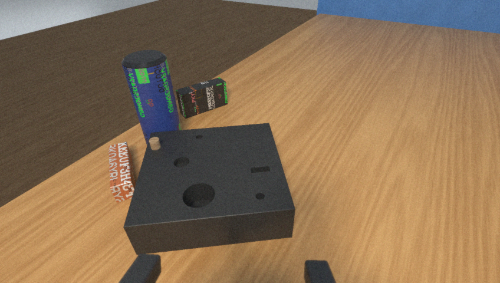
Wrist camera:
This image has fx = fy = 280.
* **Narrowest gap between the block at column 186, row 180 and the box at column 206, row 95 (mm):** 99 millimetres
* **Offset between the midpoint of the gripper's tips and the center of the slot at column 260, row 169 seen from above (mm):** 169 millimetres
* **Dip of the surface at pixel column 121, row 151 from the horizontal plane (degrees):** 0 degrees
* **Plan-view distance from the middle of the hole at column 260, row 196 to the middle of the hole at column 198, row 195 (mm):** 61 millimetres
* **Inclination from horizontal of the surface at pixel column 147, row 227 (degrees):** 88 degrees
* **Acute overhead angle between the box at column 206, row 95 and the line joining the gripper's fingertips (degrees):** 36 degrees
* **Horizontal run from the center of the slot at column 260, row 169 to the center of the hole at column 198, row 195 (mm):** 71 millimetres
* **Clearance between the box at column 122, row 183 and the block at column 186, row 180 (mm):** 15 millimetres
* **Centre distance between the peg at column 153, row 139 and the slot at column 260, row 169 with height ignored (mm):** 133 millimetres
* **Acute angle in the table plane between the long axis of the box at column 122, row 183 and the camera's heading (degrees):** 22 degrees
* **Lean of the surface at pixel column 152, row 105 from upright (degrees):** 0 degrees
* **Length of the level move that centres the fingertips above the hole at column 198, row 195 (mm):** 140 millimetres
